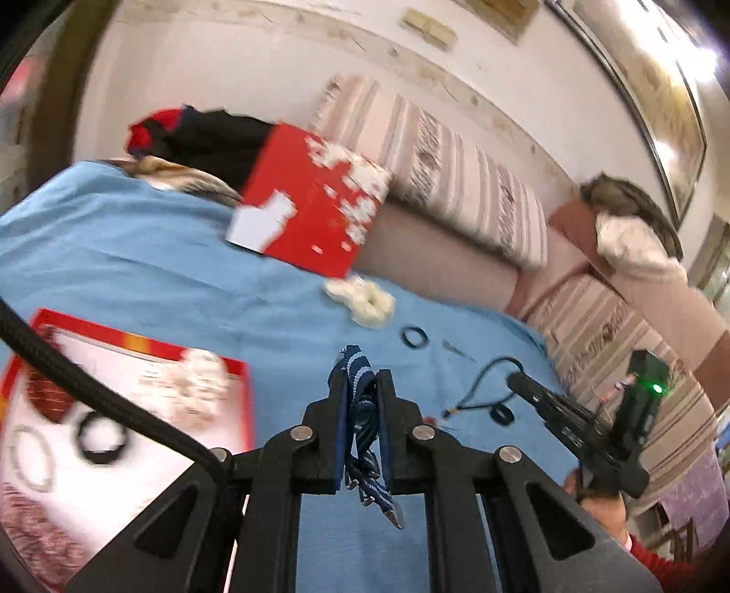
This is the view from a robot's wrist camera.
- camera range to the red tray at [247, 379]: 249 mm
- the spot at pixel [371, 190] distance to camera: 483 mm
- the spotted scrunchie at [192, 392] range from camera: 196 mm
